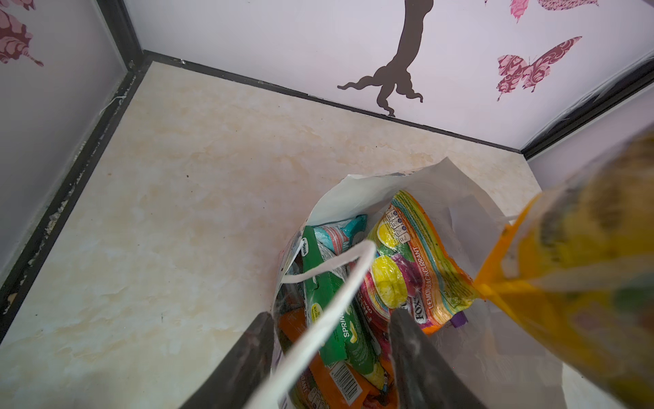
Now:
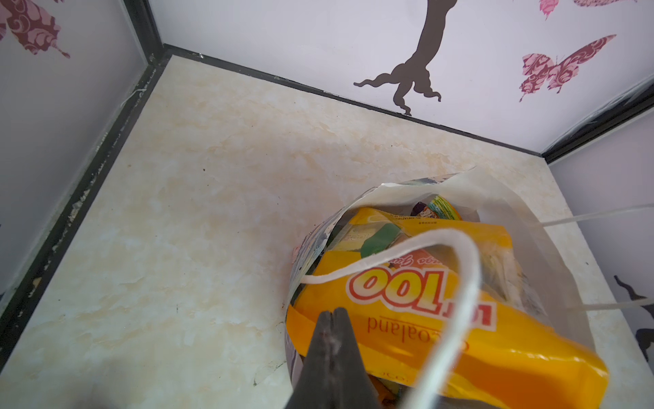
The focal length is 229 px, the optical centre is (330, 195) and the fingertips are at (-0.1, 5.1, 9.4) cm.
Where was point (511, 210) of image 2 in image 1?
[479, 204]
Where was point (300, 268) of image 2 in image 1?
[282, 269]
